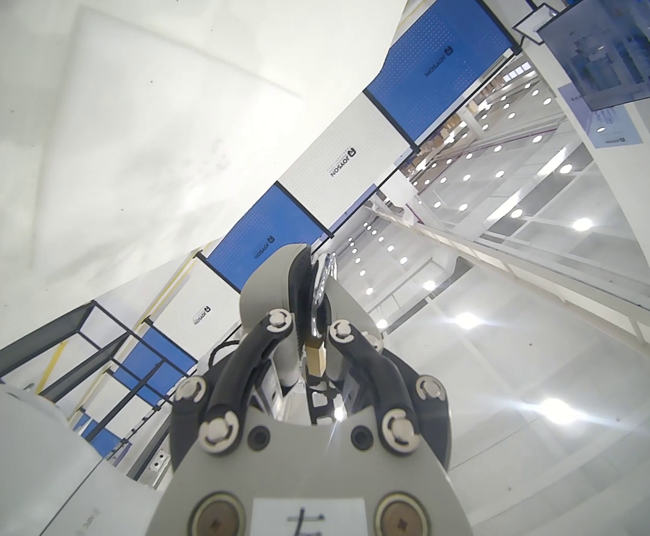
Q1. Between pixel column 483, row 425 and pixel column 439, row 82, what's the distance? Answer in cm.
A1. 801.0

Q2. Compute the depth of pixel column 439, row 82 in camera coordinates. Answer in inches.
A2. 98.8

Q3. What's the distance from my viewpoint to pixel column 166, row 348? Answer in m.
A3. 3.764

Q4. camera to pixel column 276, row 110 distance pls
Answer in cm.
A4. 30.1

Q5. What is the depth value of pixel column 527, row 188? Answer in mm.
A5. 7834

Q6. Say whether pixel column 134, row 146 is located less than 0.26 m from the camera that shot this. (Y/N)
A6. Y.

